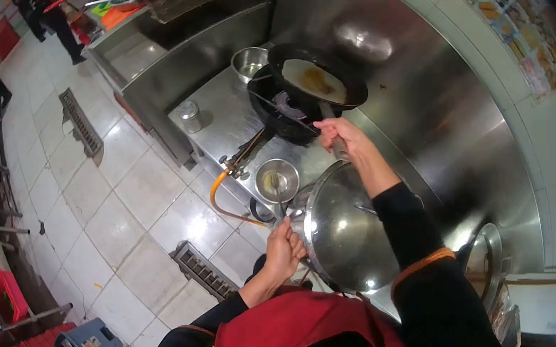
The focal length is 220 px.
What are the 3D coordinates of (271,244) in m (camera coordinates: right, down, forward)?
(-0.012, 0.130, 0.387)

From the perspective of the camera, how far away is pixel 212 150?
702 mm

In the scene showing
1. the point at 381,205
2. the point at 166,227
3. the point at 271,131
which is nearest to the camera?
the point at 381,205

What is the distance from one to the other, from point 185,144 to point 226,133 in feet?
1.35

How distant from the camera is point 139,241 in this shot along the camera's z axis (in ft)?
3.72

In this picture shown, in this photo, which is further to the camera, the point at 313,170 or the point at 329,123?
the point at 313,170

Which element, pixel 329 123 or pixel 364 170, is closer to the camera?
pixel 364 170

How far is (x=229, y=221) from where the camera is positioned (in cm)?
126.5

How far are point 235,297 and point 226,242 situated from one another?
951 millimetres

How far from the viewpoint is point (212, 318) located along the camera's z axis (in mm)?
320

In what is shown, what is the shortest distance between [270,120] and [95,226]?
1.38m

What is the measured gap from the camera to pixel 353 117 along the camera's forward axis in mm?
808

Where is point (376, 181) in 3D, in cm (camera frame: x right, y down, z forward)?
(16.2, 1.1, 33.5)

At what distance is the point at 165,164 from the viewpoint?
4.213 feet

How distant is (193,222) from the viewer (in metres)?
1.22

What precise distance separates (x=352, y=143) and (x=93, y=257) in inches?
64.77

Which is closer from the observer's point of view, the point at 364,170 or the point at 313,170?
the point at 364,170

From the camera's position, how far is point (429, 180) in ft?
2.75

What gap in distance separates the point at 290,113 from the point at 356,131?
0.36 m

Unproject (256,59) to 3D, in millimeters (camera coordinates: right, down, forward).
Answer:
(-78, -436, 750)

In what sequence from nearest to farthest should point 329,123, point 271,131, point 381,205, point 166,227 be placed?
1. point 381,205
2. point 329,123
3. point 271,131
4. point 166,227

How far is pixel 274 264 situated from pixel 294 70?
554mm

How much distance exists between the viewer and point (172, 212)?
121.9 centimetres
